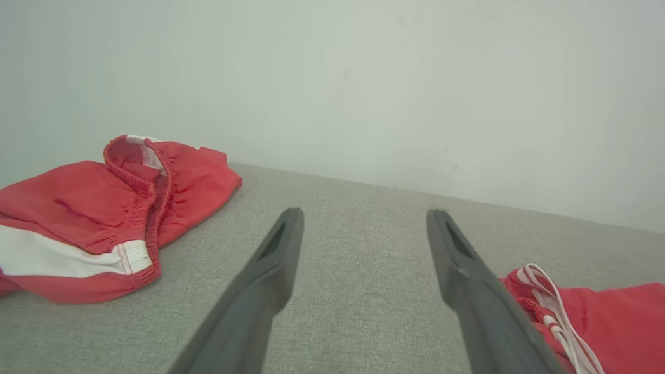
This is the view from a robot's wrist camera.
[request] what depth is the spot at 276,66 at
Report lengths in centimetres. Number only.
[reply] 57.4
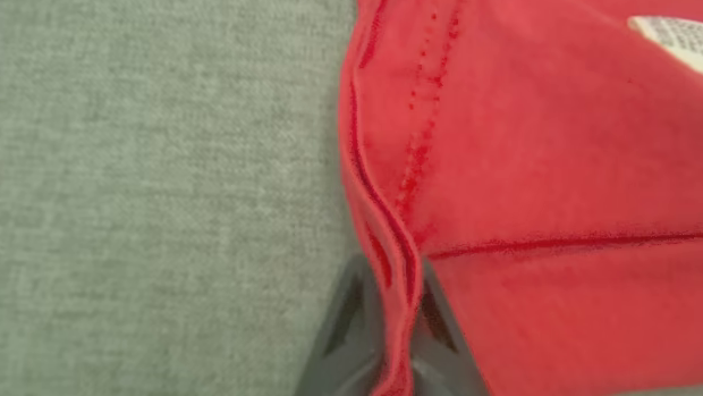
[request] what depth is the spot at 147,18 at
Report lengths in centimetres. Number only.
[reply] 11.6
